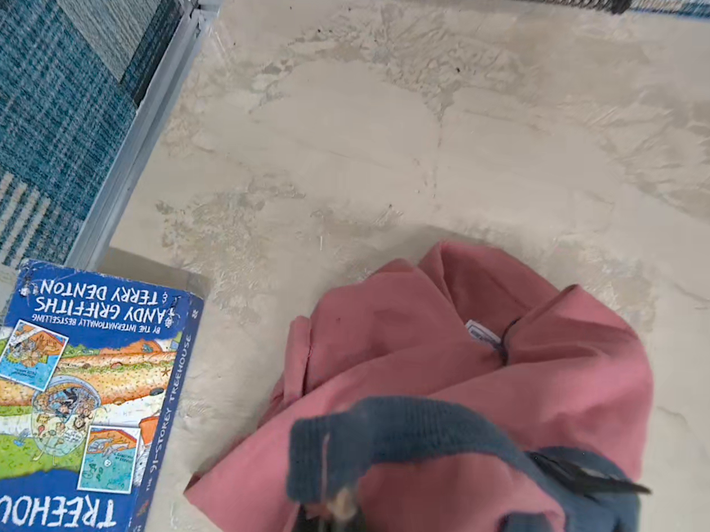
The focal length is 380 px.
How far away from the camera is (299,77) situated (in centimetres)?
36.8

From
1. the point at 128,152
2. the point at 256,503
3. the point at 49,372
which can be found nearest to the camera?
the point at 256,503

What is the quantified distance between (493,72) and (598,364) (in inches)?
10.53

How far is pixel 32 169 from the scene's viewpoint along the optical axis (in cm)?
32.6

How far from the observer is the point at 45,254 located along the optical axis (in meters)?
0.355

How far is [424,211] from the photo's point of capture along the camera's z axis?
1.031 feet

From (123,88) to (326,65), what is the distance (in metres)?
0.230

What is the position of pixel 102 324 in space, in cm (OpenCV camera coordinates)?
(-18.8, 4.1, 26.7)

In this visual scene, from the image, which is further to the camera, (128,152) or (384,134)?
(128,152)

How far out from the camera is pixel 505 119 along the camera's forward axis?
1.104 feet

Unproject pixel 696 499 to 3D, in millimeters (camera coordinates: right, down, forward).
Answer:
(206, 133, 241)

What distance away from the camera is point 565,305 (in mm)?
208

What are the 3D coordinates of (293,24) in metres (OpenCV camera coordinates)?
(-0.064, -0.229, 0.391)

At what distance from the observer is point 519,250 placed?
298 mm

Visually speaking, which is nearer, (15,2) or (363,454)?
(363,454)

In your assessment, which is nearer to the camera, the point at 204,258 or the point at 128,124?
the point at 204,258

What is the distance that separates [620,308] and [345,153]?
236 mm

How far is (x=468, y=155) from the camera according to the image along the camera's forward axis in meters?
0.328

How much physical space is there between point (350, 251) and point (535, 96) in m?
0.204

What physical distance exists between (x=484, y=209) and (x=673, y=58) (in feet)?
0.675

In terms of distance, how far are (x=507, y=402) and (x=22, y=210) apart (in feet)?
1.351

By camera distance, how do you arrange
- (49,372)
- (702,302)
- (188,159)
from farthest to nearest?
(188,159) > (702,302) > (49,372)

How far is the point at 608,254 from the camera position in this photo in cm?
29.3
